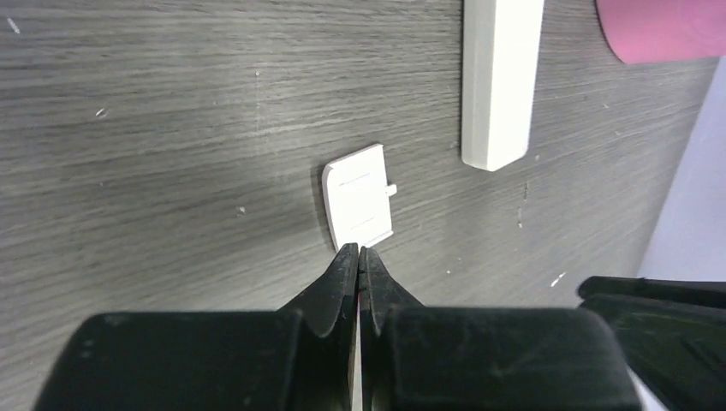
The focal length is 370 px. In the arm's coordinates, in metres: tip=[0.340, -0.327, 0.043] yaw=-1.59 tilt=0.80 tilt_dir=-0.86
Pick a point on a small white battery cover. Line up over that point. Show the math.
Small white battery cover: pixel (360, 205)
Going straight down, the gripper lands at: (321, 230)
Gap right in the picture ≈ 0.021 m
Gap up in the picture ≈ 0.007 m
Picture right, in the arm's axes = (cos(yaw), sin(yaw)) = (cos(-1.59), sin(-1.59)) = (-0.019, -1.000)
Picture up, in the arm's axes = (-sin(yaw), cos(yaw)) = (1.000, -0.019)
Move = gap right × picture right + gap up × picture up = 0.021 × (-0.019, -1.000) + 0.007 × (1.000, -0.019) = (0.007, -0.021) m
New position = tip + move = (0.340, -0.327) + (0.007, -0.021) = (0.347, -0.348) m
Distance to move = √(0.007² + (-0.021)²) = 0.022 m
Lined up before moving (within 0.02 m)? 0.022 ≥ 0.02, so no
